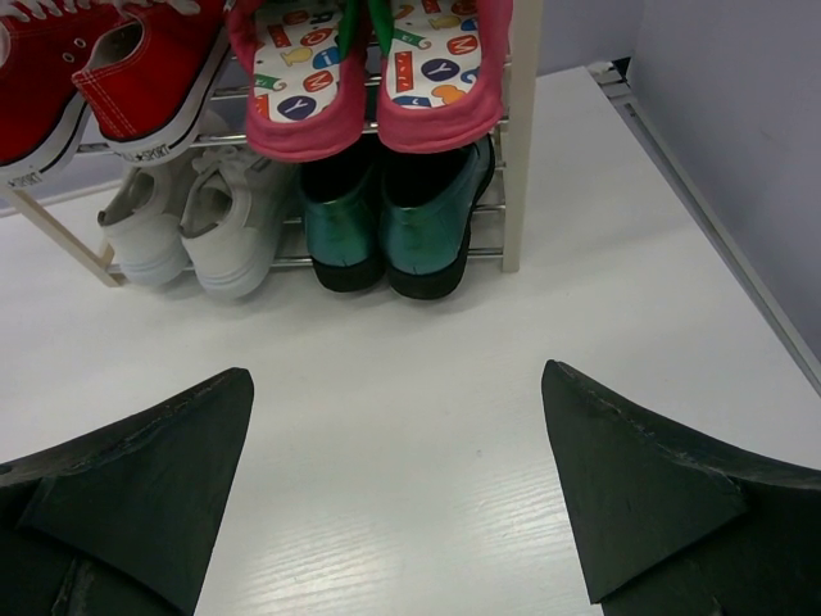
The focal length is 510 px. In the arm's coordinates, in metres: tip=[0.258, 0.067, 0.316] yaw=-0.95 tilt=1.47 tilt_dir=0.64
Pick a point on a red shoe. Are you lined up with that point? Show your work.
Red shoe: at (149, 76)
Where the gripper would land if lowered straight down: (469, 549)
Offset right in the image ≈ -0.184 m
Offset up in the image ≈ 0.260 m
Image right, in the arm's axes = (cos(yaw), sin(yaw)) = (cos(-0.95), sin(-0.95)) = (0.582, -0.813)
Image up, in the arm's axes = (-sin(yaw), cos(yaw)) = (0.813, 0.582)
Move = offset right * image right + offset up * image up = -0.184 * (0.582, -0.813) + 0.260 * (0.813, 0.582) = (0.104, 0.301) m
Goal = tip + move = (0.258, 0.067) + (0.104, 0.301) = (0.362, 0.368) m
Distance to move = sqrt(0.104^2 + 0.301^2) = 0.318 m
Lined up (within 0.02 m)? 0.318 >= 0.02, so no
